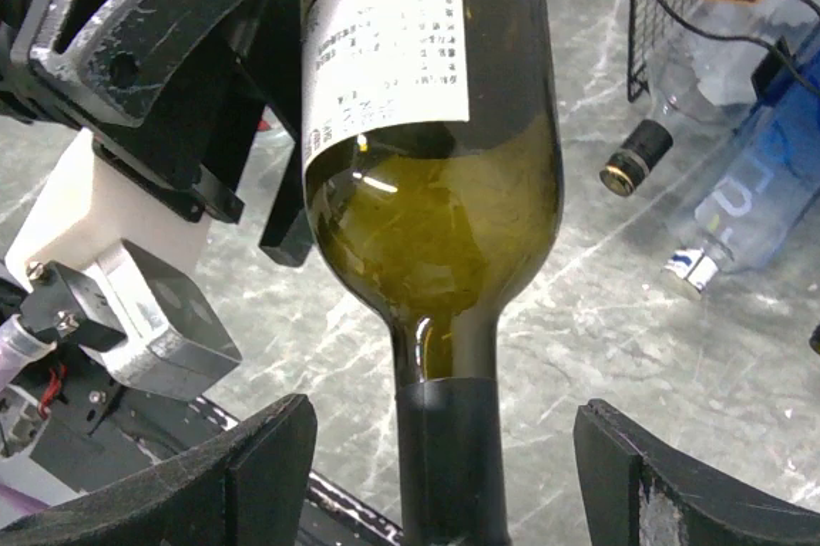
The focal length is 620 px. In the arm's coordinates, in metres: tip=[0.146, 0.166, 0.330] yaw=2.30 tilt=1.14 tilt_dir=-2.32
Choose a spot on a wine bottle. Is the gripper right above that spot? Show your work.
Wine bottle: pixel (429, 110)
Spot straight below the gripper: (447, 413)
Gap right in the picture ≈ 0.000 m
Gap up in the picture ≈ 0.069 m
Picture right, in the arm's axes = (cos(yaw), sin(yaw)) = (cos(2.30), sin(2.30)) = (-0.666, 0.746)
Picture up, in the arm's axes = (-sin(yaw), cos(yaw)) = (-0.746, -0.666)
Move = gap right * picture right + gap up * picture up = 0.000 * (-0.666, 0.746) + 0.069 * (-0.746, -0.666) = (-0.051, -0.046) m
Goal = tip + move = (0.146, 0.166) + (-0.051, -0.046) = (0.095, 0.120) m
Length of the move = sqrt((-0.051)^2 + (-0.046)^2) = 0.069 m
Lined up (within 0.02 m)? 0.069 >= 0.02, so no
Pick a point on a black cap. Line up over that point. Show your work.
Black cap: pixel (647, 144)
Spot straight below the gripper: (447, 413)
Gap right in the picture ≈ 0.079 m
Gap up in the picture ≈ 0.218 m
Picture right, in the arm's axes = (cos(yaw), sin(yaw)) = (cos(2.30), sin(2.30)) = (-0.666, 0.746)
Picture up, in the arm's axes = (-sin(yaw), cos(yaw)) = (-0.746, -0.666)
Move = gap right * picture right + gap up * picture up = 0.079 * (-0.666, 0.746) + 0.218 * (-0.746, -0.666) = (-0.215, -0.086) m
Goal = tip + move = (0.146, 0.166) + (-0.215, -0.086) = (-0.069, 0.080) m
Length of the move = sqrt((-0.215)^2 + (-0.086)^2) = 0.232 m
Already lined up (within 0.02 m)? 0.232 >= 0.02, so no
